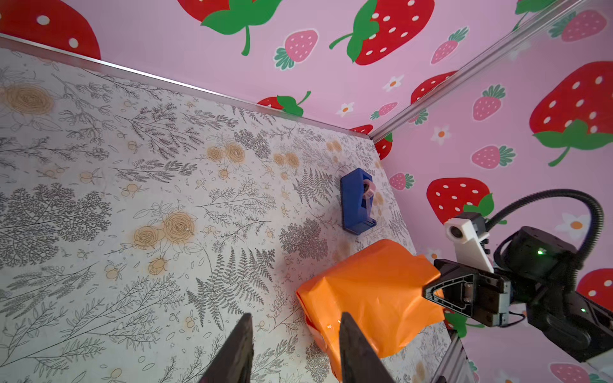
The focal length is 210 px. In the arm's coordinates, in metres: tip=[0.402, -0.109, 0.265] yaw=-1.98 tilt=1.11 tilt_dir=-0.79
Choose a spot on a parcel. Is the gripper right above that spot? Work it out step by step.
Parcel: at (372, 291)
Spot straight below the gripper: (181, 326)
Offset right in the picture ≈ 0.218 m
Offset up in the picture ≈ 0.041 m
Picture right, in the arm's axes = (cos(yaw), sin(yaw)) = (cos(-1.98), sin(-1.98)) = (-0.398, -0.917)
Picture up, in the arm's axes = (-sin(yaw), cos(yaw)) = (0.917, -0.398)
Move = offset right · picture right + offset up · picture up = 0.218 · (-0.398, -0.917) + 0.041 · (0.917, -0.398) = (-0.049, -0.216) m
Goal = tip + move = (0.402, -0.109) + (-0.049, -0.216) = (0.353, -0.325) m
Distance to move = √((-0.049)² + (-0.216)²) = 0.221 m
Lined up (within 0.02 m)? 0.221 ≥ 0.02, so no
